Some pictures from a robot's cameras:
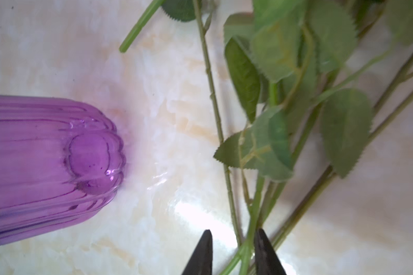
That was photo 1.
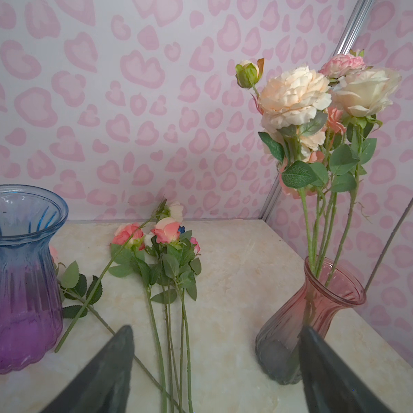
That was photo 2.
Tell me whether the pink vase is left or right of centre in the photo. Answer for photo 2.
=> right
